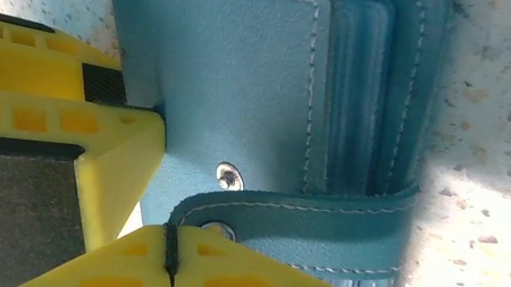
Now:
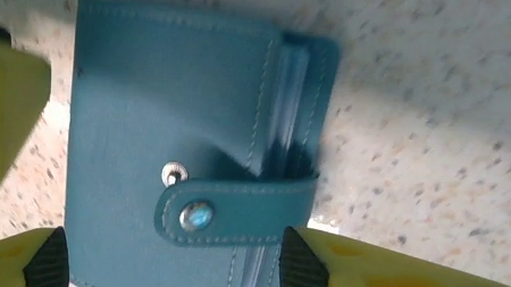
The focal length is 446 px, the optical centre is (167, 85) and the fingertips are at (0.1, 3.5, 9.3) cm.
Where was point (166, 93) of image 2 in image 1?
[211, 77]
